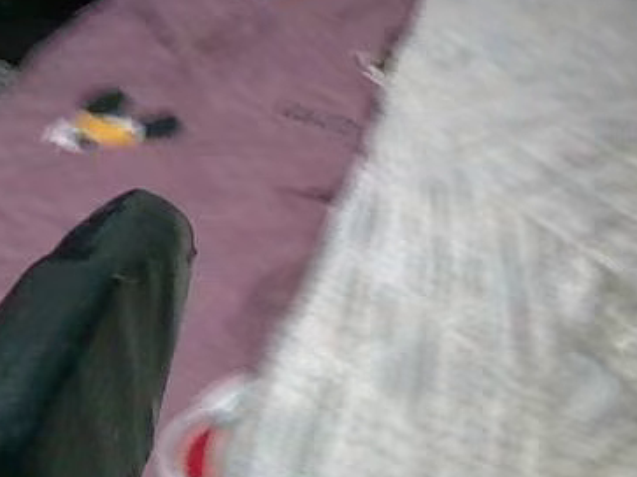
Quick one: depth of the spot at (364,351)?
56.9 centimetres
Estimate the distance between the camera and the spot at (543,356).
57.4 centimetres
Give me the depth of the spot at (314,374).
54.8 centimetres
Guess how far the spot at (299,113) is from the lens.
81.0 centimetres
Is the spot at (504,384) nearer to the camera than the spot at (483,270), or the other way round?
The spot at (504,384)
